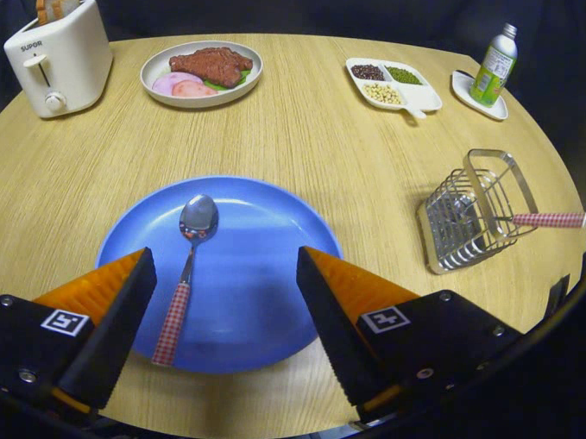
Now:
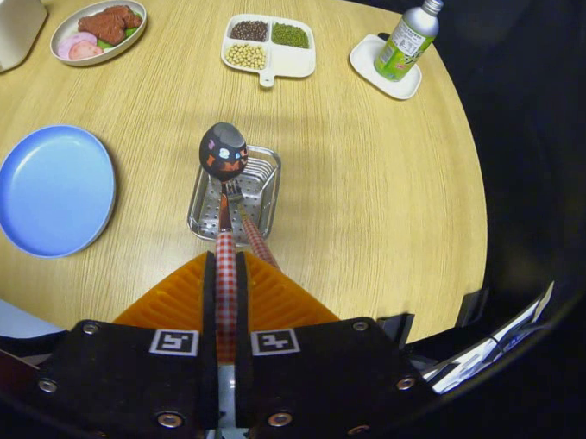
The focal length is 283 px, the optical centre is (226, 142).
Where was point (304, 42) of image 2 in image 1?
[417, 80]
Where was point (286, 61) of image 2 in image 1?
[416, 97]
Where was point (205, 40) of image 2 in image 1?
[331, 83]
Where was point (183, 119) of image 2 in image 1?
[358, 160]
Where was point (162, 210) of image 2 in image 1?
[384, 265]
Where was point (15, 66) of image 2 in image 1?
[83, 109]
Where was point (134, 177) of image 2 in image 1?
[333, 227]
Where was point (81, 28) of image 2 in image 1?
[176, 68]
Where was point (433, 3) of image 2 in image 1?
[511, 28]
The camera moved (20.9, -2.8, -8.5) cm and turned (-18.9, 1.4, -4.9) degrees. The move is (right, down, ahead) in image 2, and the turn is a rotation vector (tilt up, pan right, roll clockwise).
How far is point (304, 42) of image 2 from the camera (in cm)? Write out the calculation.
In image 1: (417, 80)
Lens distortion: too large to triangulate
Estimated depth ~ 44.1 cm
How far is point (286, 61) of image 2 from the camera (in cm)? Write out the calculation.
In image 1: (416, 97)
Lens distortion: too large to triangulate
Estimated depth ~ 41.8 cm
